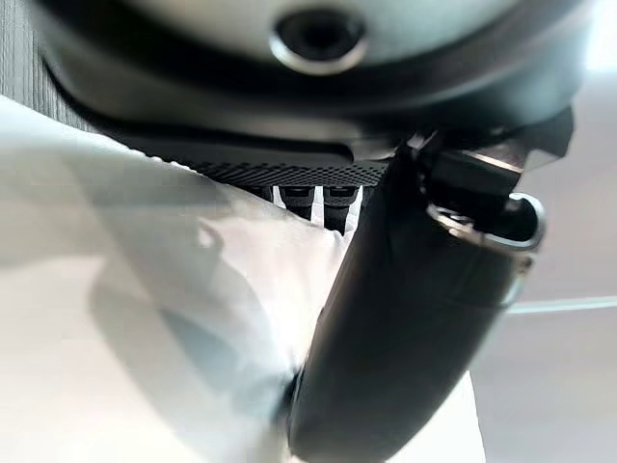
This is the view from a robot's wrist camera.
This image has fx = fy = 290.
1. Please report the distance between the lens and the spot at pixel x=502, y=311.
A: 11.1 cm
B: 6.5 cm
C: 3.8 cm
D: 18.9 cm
B
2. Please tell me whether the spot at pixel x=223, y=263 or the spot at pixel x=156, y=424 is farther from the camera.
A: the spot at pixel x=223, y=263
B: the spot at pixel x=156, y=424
A
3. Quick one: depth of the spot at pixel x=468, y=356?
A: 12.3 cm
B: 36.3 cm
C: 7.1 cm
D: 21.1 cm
C
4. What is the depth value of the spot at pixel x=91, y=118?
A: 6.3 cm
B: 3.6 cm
A
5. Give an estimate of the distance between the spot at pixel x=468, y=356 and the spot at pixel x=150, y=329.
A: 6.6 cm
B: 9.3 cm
B
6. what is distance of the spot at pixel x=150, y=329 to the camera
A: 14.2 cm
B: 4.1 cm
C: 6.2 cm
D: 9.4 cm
D
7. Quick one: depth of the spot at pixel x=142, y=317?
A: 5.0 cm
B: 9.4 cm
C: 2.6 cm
B
